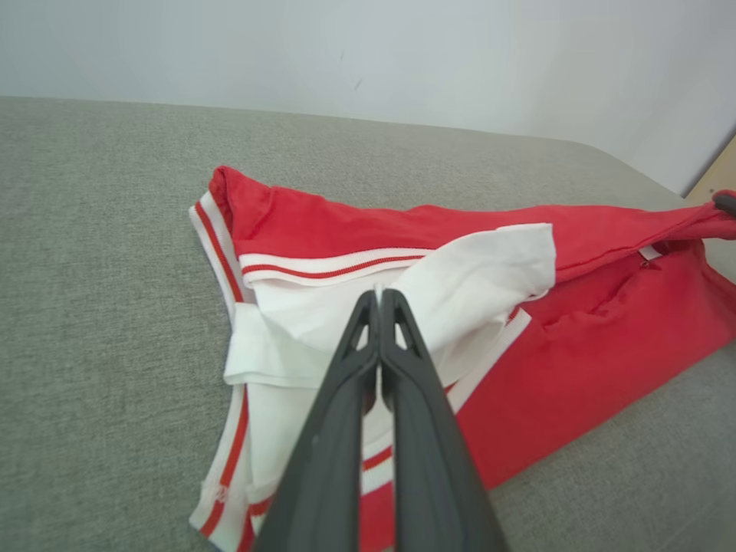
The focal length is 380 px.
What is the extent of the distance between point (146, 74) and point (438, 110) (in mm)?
457

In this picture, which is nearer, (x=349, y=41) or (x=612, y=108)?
(x=349, y=41)

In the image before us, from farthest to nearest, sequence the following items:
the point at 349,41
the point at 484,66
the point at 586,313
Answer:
the point at 484,66, the point at 349,41, the point at 586,313

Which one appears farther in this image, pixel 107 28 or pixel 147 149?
pixel 107 28

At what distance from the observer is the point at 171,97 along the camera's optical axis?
0.475 m

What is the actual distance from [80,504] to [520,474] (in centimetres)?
16.1

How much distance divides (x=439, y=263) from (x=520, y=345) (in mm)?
64

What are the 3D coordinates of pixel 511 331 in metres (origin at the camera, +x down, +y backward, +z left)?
(0.028, -0.192, -0.073)

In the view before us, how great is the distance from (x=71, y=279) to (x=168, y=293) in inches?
1.61

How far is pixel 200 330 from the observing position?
164 millimetres

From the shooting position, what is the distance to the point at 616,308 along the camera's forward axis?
0.241 metres

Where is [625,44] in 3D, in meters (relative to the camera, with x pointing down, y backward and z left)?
(-0.475, -0.727, -0.526)

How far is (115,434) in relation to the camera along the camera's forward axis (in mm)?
129

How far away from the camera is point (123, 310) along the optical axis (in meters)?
0.160

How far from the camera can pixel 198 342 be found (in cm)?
16.0

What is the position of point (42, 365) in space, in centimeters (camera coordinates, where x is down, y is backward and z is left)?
(3.3, -13.7, 12.1)

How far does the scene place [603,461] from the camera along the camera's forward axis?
0.574ft

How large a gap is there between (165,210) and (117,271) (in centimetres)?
5.2

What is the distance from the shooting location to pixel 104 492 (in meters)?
0.118

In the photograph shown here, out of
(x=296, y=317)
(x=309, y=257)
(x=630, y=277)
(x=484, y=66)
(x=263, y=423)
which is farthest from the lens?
(x=484, y=66)

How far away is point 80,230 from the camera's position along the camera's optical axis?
18.5 centimetres

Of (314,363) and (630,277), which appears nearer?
(314,363)

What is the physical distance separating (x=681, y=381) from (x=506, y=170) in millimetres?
258
